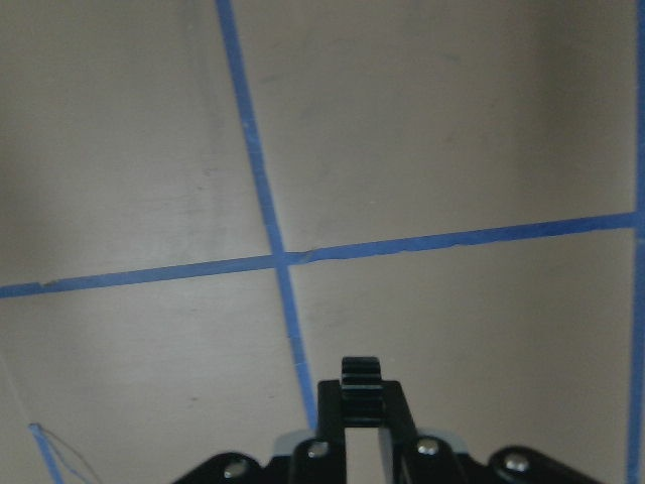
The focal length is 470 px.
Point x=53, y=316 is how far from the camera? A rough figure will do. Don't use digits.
Thirty-seven centimetres.
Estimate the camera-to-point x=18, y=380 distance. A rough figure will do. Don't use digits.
Thirty-nine centimetres.
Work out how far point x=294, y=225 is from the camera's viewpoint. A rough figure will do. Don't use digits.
Thirty-two centimetres.
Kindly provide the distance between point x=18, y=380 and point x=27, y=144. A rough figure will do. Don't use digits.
Twenty centimetres.
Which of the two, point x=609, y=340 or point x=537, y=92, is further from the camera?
Point x=609, y=340.
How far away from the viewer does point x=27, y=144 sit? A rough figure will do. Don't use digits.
Thirty-three centimetres.
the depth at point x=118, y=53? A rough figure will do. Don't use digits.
Thirty centimetres.
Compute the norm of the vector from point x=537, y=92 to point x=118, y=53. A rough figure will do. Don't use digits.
Twenty-six centimetres.
